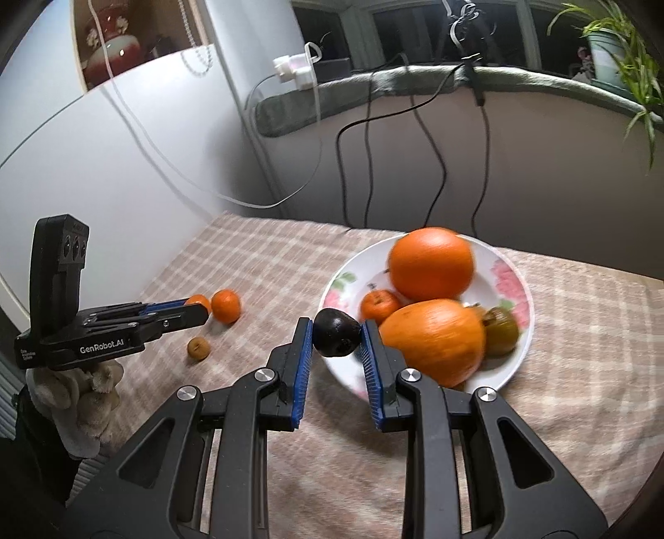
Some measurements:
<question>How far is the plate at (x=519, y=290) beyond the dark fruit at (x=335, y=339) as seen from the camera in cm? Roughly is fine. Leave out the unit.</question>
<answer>5</answer>
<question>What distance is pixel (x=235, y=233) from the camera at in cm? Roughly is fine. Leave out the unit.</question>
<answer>44</answer>
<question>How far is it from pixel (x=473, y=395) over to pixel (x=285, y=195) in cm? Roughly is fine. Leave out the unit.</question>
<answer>61</answer>
